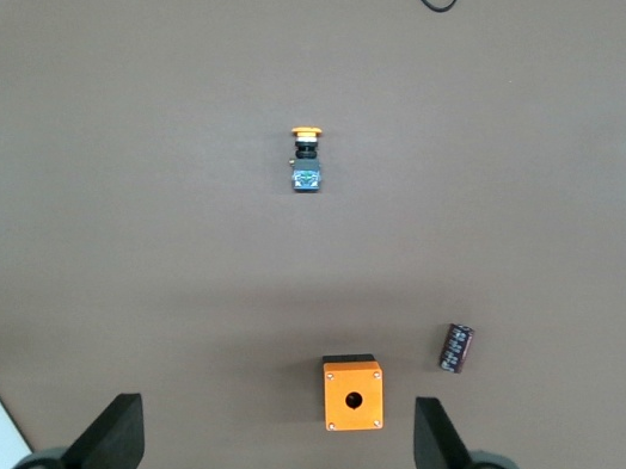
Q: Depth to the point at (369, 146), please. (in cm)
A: 62.0
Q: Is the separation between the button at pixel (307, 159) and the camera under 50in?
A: Yep
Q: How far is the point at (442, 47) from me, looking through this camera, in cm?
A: 61.5
